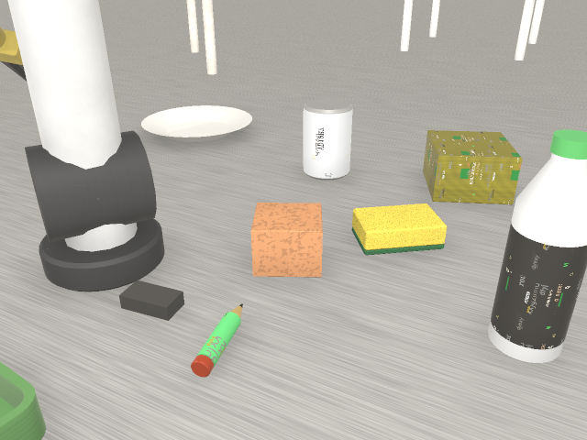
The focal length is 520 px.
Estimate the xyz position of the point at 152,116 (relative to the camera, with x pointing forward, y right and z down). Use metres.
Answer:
(1.038, -0.280, -0.205)

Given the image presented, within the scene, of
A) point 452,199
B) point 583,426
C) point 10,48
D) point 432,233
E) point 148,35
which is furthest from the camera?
point 148,35

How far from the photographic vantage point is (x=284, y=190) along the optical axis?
0.770 m

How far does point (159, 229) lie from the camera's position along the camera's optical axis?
591 mm

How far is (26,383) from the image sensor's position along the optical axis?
379 mm

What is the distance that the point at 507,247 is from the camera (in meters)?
0.434

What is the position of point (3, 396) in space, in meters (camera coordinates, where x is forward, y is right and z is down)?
(0.406, -0.226, 0.137)

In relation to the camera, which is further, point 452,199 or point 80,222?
point 452,199

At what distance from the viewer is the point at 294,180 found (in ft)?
2.637

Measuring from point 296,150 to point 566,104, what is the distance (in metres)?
0.693

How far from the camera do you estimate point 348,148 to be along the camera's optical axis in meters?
0.792

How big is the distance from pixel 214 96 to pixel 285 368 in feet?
3.109

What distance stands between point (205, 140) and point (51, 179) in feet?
1.606

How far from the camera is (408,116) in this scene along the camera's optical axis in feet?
3.634

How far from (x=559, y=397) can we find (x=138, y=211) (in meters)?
0.421

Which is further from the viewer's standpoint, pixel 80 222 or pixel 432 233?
pixel 432 233

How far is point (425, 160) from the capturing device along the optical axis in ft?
2.667
